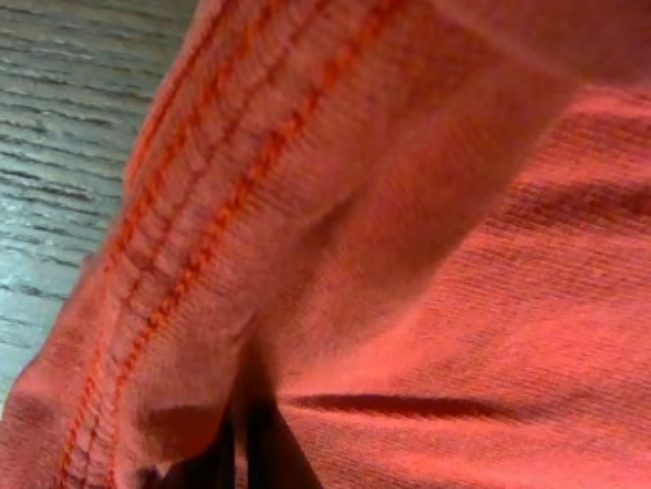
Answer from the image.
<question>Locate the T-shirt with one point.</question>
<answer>[547, 292]</answer>
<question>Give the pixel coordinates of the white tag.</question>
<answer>I don't see a white tag.</answer>
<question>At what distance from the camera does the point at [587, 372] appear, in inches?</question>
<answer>3 inches</answer>
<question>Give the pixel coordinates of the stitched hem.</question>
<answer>[186, 196]</answer>
